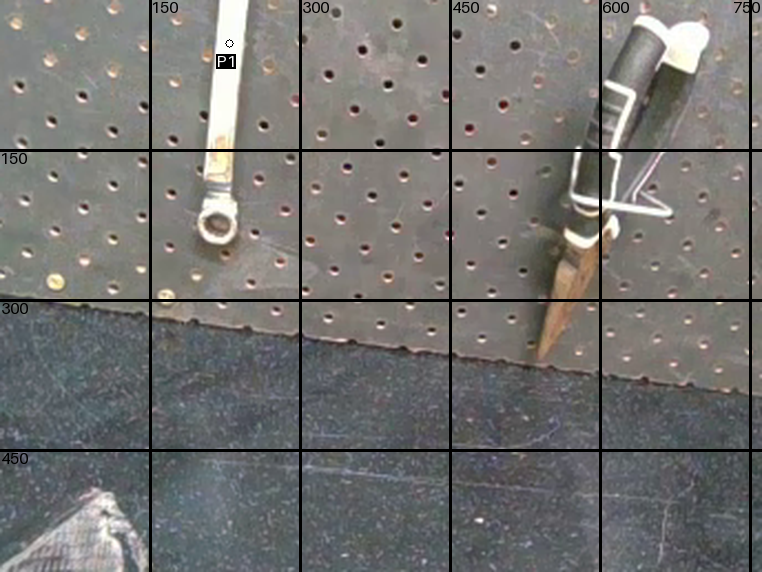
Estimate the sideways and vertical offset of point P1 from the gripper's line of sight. 11.1 centimetres left and 2.1 centimetres up, then it's aligned.
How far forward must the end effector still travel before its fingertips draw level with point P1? Estimated 24.3 centimetres.
